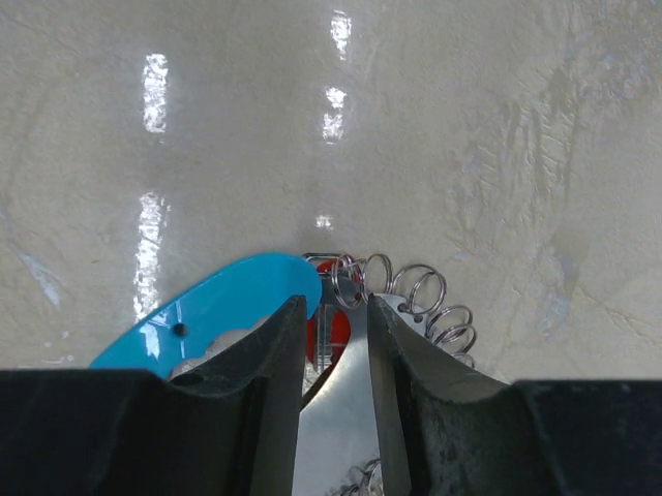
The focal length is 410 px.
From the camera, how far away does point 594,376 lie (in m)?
0.204

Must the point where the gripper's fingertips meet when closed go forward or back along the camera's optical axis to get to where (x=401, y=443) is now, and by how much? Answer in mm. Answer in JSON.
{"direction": "back", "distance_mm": 85}

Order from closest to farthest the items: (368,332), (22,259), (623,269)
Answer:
(368,332), (22,259), (623,269)

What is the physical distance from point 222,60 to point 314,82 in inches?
1.48

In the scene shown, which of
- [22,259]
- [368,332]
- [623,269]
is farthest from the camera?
[623,269]

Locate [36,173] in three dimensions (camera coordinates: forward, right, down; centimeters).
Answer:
(15.6, -11.7, -3.2)

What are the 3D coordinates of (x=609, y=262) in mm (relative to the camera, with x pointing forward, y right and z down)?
(199, 134, 4)

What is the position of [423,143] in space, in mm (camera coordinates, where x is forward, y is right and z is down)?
(178, 37, -49)

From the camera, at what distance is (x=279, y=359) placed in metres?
0.086

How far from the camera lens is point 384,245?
7.09 inches

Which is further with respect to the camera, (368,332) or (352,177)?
(352,177)

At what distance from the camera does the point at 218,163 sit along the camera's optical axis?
0.166 metres

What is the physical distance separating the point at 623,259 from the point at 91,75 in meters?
0.251

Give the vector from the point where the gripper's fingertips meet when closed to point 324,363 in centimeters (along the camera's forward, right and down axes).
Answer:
(3.2, -0.5, 3.1)

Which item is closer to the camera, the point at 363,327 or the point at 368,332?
the point at 368,332

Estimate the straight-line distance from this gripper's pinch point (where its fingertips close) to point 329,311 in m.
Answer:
0.029

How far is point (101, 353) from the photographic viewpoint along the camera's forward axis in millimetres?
165

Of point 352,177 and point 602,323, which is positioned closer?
point 352,177

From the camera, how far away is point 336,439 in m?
0.187

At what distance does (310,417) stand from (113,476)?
16.5 cm

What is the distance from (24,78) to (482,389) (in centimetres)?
18.8

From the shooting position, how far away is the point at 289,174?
6.72 inches

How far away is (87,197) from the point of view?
160 millimetres

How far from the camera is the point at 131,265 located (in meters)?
0.165

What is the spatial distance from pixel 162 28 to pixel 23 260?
0.107 metres

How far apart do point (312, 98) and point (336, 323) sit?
96 millimetres

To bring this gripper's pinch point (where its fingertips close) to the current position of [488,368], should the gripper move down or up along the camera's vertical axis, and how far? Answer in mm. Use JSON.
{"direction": "down", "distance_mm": 37}
